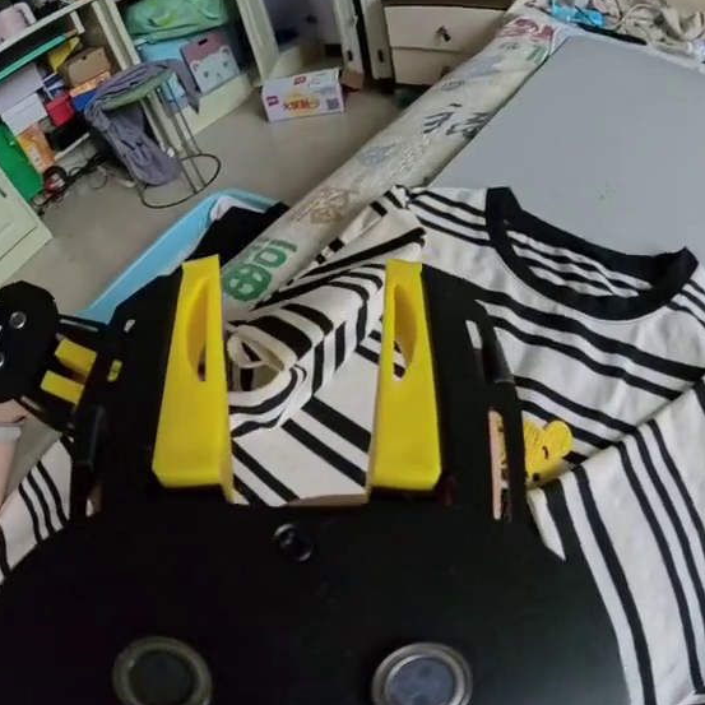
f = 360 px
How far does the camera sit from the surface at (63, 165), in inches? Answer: The depth is 66.3 in.
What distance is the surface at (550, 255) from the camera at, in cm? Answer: About 34.7 cm.
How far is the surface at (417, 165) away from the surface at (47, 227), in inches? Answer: Looks like 90.4 in.
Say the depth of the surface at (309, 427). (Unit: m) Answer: Its depth is about 0.292 m.
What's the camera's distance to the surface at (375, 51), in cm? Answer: The depth is 152.5 cm.
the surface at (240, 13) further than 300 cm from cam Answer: No
